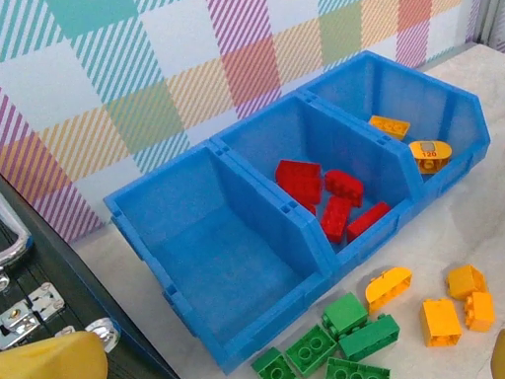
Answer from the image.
Q: Do you disagree or agree: the gripper isn't to the left of the long green brick at [380, 333] in the wrist camera image.
A: Disagree.
Q: If the long green brick at [380, 333] were dragged vertically to the bottom of the photo, would the bottom-left quarter contain it?
A: No.
